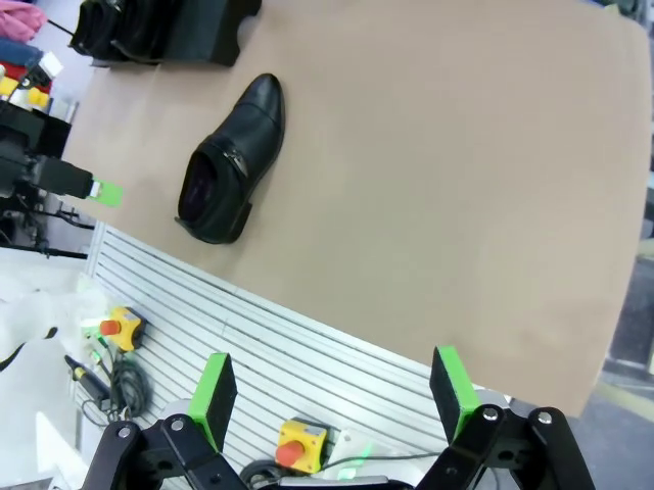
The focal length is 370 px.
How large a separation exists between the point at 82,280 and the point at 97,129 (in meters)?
0.423

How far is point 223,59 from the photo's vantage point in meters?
0.563

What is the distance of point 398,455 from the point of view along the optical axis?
559 millimetres

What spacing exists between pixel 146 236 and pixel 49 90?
1.538 m

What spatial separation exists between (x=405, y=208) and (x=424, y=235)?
43mm

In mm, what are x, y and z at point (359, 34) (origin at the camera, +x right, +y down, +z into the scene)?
(51, -342, 510)

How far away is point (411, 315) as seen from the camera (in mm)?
454

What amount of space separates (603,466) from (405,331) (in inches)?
52.15

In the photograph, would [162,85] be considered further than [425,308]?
Yes

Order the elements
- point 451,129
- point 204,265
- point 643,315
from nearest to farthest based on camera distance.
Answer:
point 451,129 < point 204,265 < point 643,315

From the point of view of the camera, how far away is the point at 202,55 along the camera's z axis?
0.542m

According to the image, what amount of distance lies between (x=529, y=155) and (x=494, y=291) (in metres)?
0.179

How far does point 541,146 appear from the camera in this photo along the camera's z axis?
16.07 inches

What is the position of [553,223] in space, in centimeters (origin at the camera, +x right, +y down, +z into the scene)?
(27.8, -3.7, 39.7)

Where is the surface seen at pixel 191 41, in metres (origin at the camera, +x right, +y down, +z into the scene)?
(-0.237, -0.372, 0.550)

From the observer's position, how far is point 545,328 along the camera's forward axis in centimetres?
39.2

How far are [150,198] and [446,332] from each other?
55.2 cm

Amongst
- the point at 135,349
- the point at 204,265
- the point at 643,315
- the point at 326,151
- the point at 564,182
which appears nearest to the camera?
the point at 564,182

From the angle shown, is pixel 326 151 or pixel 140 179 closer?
pixel 326 151

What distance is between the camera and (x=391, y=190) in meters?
0.476

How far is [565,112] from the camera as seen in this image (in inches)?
15.60

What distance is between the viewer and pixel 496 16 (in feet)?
1.424

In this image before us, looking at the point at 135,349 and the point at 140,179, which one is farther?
the point at 135,349
